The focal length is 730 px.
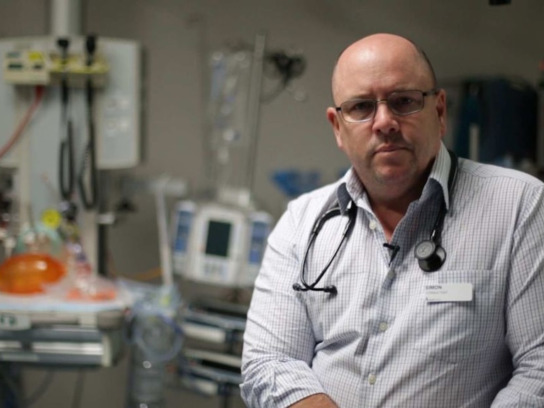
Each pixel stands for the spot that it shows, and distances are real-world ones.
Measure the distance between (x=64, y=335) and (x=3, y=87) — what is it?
3.62ft

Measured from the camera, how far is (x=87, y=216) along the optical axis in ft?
10.2

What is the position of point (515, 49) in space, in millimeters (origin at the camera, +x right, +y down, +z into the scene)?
(1235, -785, 3697)

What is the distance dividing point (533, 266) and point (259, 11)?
2649 millimetres

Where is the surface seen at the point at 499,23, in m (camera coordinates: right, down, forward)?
(1.15, -0.91, 3.69)

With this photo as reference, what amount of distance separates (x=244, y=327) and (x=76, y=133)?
3.55ft

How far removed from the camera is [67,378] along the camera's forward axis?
4.06m

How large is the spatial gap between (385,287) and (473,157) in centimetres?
139

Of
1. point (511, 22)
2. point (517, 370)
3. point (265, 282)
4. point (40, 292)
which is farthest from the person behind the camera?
point (511, 22)

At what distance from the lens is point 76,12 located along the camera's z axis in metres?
3.29

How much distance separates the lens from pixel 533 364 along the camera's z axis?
1557mm

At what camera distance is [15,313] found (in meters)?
2.70

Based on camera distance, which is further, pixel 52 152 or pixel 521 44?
pixel 521 44

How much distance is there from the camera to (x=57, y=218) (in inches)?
120

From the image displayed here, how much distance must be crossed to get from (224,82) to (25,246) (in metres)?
1.16

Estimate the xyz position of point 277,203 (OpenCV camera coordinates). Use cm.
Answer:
(3, 0, 391)

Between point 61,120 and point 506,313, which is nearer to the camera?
point 506,313

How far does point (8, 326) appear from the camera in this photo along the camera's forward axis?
271cm

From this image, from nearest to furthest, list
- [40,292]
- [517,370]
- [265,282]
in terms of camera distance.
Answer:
[517,370] < [265,282] < [40,292]

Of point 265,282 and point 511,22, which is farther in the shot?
point 511,22

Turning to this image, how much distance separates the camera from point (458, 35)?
373cm

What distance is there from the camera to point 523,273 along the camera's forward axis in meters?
1.61

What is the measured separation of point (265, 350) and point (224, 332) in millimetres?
1202
